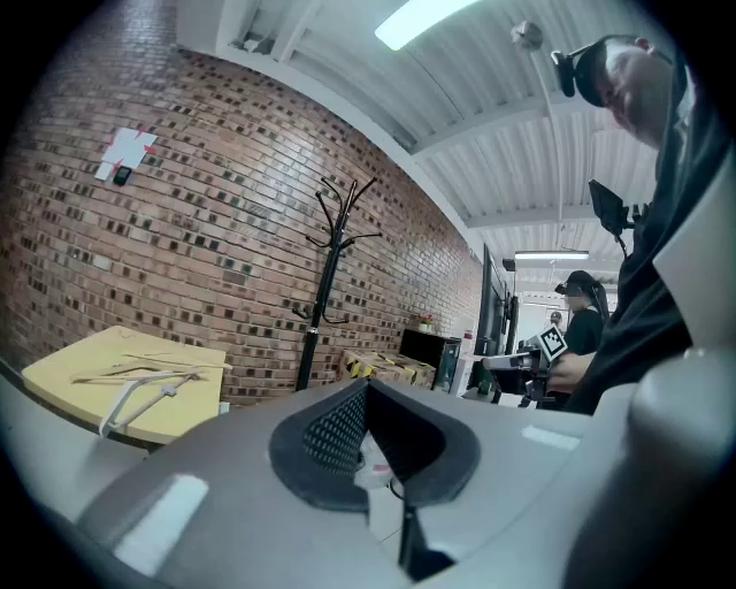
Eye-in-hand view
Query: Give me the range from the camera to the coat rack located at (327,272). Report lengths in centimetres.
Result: 75.8
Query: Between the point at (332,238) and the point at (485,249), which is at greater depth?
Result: point at (485,249)
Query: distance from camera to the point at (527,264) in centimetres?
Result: 262.1
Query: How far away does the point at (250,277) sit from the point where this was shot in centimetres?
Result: 79.3
